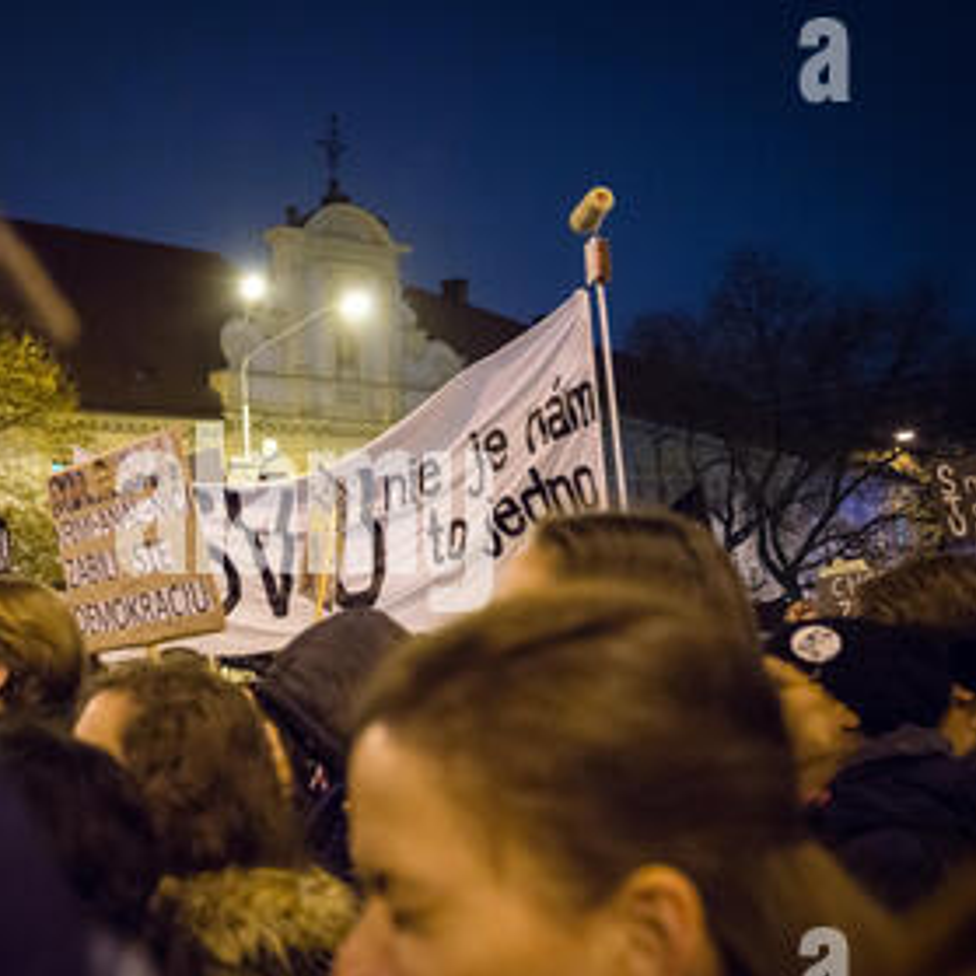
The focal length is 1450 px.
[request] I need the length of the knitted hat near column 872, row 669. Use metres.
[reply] 0.28 meters.
